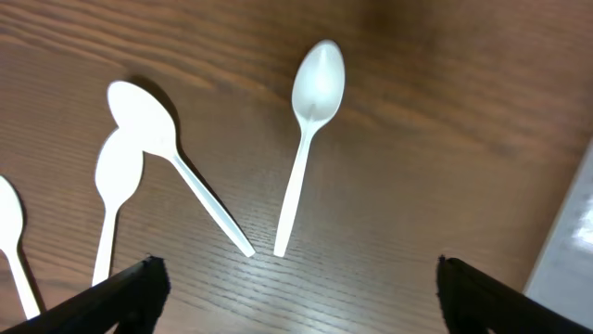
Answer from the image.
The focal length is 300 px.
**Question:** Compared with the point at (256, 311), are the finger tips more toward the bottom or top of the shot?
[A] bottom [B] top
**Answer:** B

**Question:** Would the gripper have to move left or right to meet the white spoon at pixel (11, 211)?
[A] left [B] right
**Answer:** A

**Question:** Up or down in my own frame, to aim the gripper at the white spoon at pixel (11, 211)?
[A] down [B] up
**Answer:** A

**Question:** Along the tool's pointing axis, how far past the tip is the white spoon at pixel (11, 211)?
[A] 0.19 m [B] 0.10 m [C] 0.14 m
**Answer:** C

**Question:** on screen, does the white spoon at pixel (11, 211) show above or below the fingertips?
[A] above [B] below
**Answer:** A

